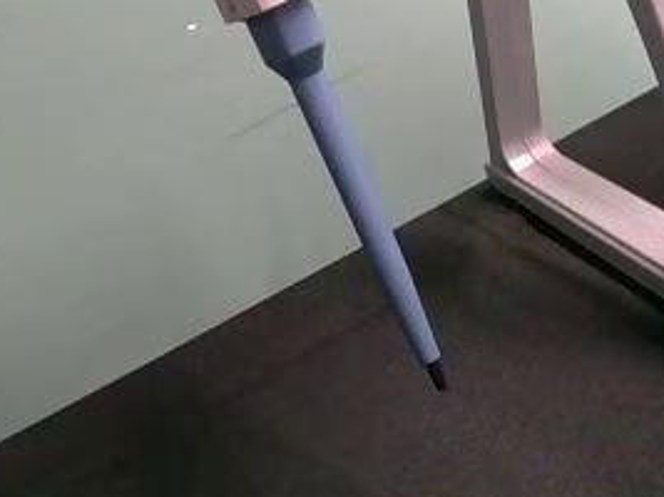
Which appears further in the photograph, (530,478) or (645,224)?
(645,224)

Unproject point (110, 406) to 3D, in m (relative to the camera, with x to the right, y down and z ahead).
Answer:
(-0.092, 0.065, 0.406)

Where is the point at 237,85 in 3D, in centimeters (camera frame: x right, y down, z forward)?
(-7.0, -12.0, 71.0)

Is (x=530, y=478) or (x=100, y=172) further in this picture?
(x=100, y=172)

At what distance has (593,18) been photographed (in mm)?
823

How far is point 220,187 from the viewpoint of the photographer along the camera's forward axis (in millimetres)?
732

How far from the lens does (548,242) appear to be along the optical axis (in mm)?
402

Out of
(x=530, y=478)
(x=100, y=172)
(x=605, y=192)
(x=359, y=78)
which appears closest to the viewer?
(x=530, y=478)

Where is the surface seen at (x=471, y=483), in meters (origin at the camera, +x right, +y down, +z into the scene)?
(0.042, 0.071, 0.314)

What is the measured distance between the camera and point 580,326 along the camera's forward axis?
356 millimetres

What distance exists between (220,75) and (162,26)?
58mm

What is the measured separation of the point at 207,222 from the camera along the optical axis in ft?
2.417

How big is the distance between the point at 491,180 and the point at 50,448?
8.67 inches

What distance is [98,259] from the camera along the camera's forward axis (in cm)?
70.9

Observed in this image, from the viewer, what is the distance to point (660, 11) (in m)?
0.277

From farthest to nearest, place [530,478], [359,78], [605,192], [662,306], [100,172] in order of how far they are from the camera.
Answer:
[359,78] → [100,172] → [605,192] → [662,306] → [530,478]

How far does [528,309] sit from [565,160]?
8.0cm

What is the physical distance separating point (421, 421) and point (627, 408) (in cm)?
6.6

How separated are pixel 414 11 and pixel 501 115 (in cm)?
36.0

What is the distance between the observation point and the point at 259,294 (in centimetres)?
77.6

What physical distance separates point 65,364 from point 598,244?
468mm

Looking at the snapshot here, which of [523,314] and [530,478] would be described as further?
[523,314]

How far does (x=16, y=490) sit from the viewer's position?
0.379m
